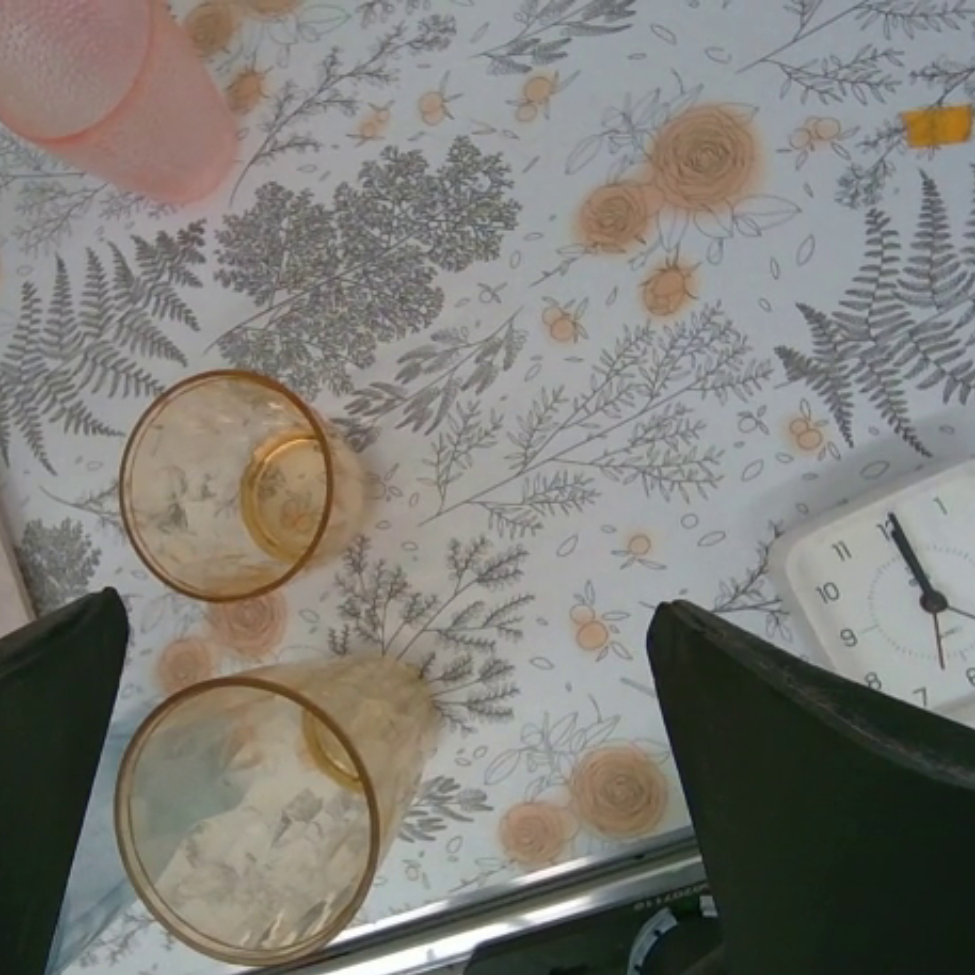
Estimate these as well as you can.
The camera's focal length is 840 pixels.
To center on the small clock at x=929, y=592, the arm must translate right.
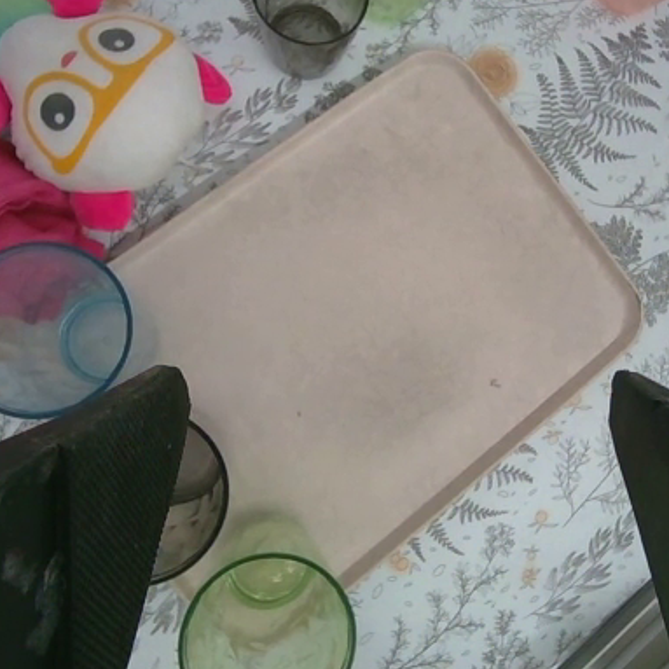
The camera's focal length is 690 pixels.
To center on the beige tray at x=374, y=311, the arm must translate left.
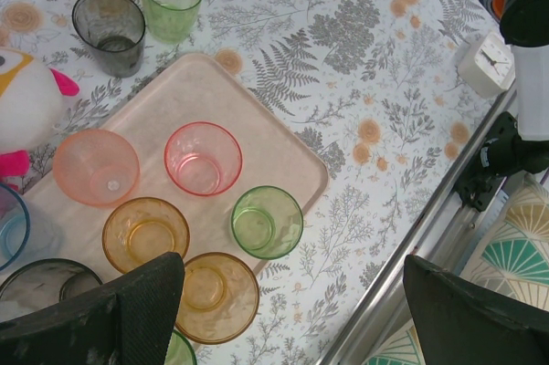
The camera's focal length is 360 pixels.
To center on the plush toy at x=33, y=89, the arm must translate left.
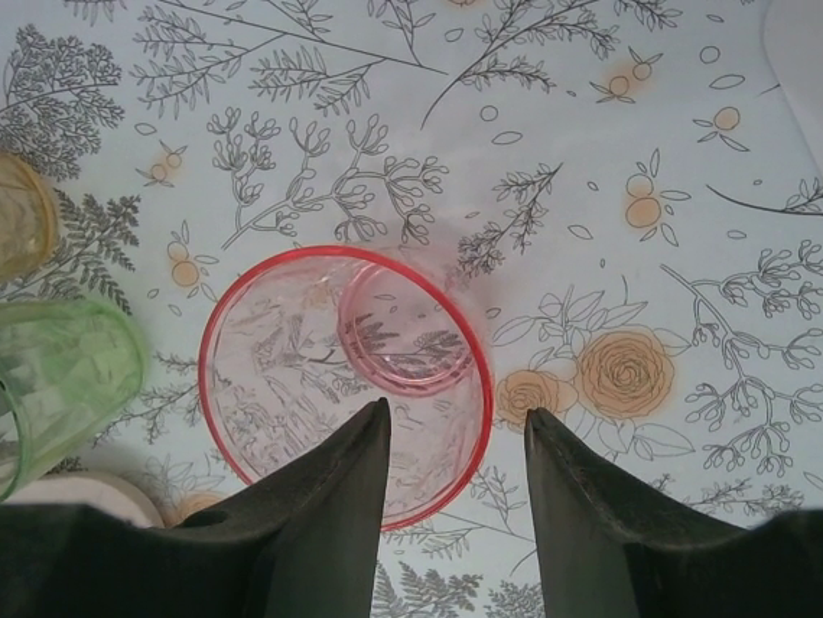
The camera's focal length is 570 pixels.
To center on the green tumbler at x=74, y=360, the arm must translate left.
